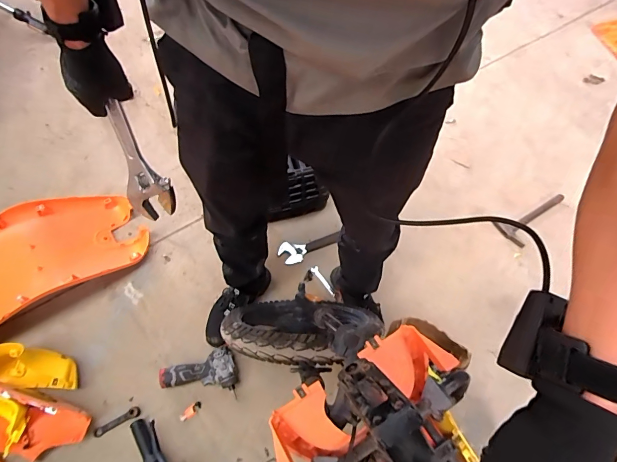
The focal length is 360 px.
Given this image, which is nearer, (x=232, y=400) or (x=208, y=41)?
(x=208, y=41)

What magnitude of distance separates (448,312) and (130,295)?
972 mm

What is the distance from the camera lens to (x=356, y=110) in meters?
0.381

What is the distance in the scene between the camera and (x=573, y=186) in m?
1.372

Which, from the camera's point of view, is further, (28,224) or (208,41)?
(28,224)

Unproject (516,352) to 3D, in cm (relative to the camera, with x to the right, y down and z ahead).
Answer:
(16.4, 9.8, 31.0)

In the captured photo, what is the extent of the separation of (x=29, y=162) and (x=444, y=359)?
1.477 m

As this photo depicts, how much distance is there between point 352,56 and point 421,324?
0.888 meters

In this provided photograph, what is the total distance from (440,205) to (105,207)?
1.150 meters

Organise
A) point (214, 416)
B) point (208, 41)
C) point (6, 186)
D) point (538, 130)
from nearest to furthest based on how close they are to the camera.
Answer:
point (208, 41) < point (214, 416) < point (6, 186) < point (538, 130)

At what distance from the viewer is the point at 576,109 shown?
1.569 m

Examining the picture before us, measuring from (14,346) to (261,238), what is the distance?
2.475 feet

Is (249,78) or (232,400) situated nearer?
(249,78)

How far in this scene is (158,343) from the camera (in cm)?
101.6

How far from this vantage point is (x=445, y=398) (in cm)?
60.6

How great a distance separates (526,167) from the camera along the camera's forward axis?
1400 mm

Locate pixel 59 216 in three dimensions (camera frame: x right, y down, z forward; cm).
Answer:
(-80.4, -4.8, 109.0)

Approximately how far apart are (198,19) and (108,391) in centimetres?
100.2

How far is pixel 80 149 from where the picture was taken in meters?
1.261

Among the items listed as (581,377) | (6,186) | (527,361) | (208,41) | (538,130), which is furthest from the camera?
(538,130)

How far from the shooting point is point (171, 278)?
109.8 centimetres

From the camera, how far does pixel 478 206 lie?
1.301m

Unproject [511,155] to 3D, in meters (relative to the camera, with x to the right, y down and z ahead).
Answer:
(0.750, -0.285, 1.449)
